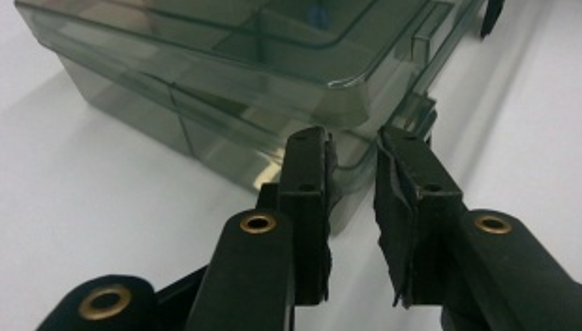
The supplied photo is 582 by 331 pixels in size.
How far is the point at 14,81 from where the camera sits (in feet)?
0.638

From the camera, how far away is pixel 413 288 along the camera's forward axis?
0.079 m

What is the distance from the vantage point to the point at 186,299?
7.0 cm

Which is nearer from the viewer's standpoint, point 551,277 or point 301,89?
point 551,277

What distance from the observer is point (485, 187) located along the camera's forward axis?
0.154 m

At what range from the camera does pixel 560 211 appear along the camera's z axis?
146 millimetres

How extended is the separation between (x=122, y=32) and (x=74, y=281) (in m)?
0.082

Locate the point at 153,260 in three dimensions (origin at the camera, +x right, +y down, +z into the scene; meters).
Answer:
(-0.046, 0.032, 0.139)

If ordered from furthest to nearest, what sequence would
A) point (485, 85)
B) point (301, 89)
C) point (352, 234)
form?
point (485, 85)
point (352, 234)
point (301, 89)

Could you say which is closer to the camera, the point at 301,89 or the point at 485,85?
the point at 301,89

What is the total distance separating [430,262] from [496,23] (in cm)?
19.7

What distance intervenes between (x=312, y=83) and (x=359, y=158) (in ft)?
0.091

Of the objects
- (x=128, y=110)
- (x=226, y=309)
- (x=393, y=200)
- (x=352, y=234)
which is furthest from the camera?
(x=128, y=110)

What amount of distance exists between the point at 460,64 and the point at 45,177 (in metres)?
0.190

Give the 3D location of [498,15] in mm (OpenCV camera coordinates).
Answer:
(110, -79, 210)

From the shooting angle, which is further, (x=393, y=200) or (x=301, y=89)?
(x=301, y=89)

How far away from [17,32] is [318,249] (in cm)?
21.5

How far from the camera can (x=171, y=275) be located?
5.32 inches

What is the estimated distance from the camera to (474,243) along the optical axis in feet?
0.213

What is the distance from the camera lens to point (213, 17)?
5.88 inches

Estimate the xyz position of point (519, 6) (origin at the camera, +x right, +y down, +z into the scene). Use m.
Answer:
(0.135, -0.094, 0.233)

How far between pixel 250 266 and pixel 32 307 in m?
0.106

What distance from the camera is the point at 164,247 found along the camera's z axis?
5.59 inches
